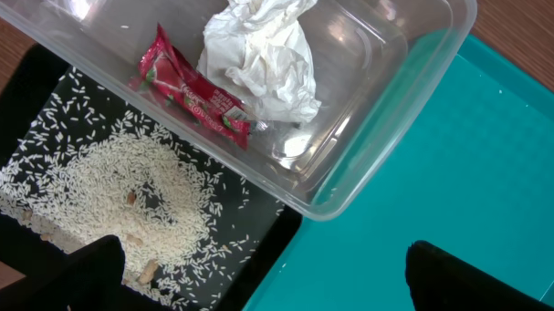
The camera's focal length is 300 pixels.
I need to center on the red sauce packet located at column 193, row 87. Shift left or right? left
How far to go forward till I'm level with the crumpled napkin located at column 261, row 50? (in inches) 7.3
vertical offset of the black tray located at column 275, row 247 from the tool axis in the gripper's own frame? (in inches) 5.8 down
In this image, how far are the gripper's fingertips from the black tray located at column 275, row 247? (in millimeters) 212
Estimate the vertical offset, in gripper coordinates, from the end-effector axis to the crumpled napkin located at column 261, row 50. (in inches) 1.4 up
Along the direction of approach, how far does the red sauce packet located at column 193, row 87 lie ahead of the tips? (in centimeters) 16.2
